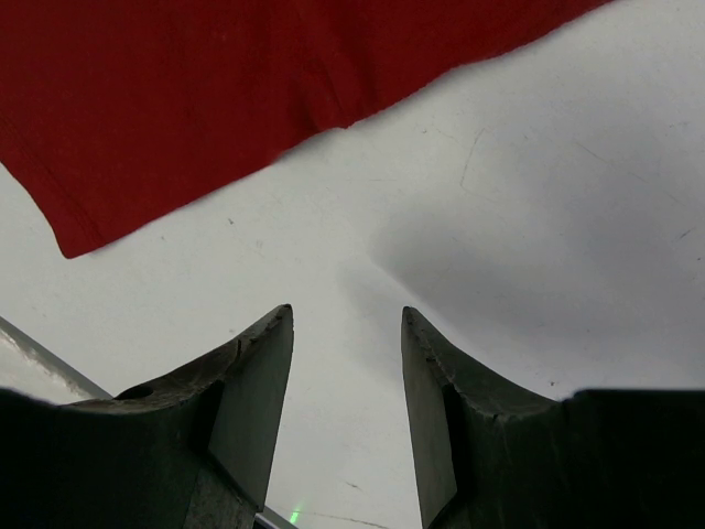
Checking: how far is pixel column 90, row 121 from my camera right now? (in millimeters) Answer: Roughly 183 mm from the viewpoint.
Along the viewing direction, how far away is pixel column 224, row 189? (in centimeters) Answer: Roughly 18.7 cm from the viewpoint.
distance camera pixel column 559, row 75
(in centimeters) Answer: 13.3 cm or so.
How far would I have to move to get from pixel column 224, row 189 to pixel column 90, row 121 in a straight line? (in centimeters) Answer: ~6.3 cm
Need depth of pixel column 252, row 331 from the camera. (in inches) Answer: Around 4.7 in.
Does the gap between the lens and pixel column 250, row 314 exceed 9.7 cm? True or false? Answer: True
